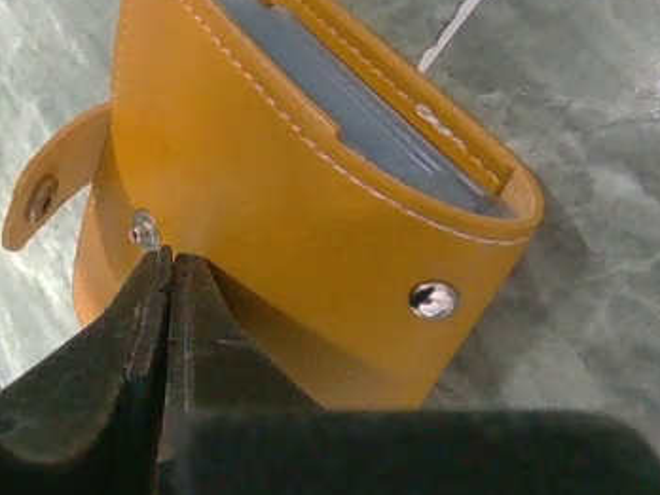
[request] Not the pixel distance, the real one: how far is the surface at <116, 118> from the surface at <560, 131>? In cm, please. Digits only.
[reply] 8
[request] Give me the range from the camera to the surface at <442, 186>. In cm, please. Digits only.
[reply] 12
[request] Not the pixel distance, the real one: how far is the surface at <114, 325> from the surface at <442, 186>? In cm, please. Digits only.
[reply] 5
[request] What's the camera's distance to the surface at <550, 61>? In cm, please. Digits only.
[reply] 11
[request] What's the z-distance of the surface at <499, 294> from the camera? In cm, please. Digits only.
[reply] 13
